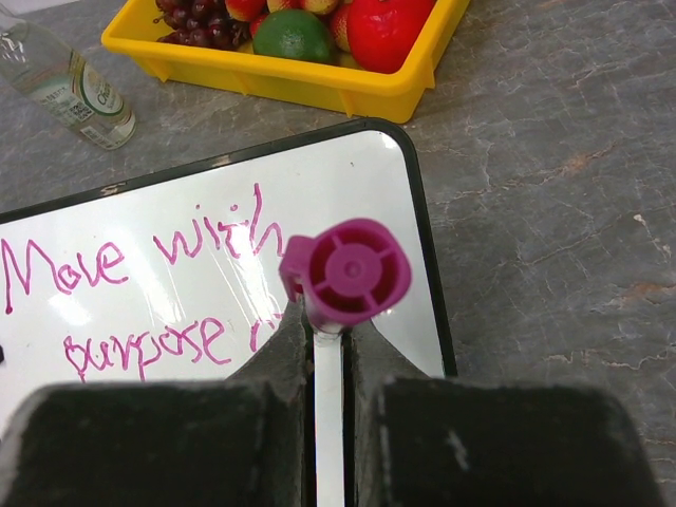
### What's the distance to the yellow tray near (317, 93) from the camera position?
362 mm.

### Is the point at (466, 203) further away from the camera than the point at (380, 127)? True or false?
True.

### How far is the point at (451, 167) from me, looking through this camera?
324 mm.

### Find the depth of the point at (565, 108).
315 mm.

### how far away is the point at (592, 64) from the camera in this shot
323 mm.

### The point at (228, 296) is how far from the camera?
210 mm.

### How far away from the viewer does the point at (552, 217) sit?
285 mm.

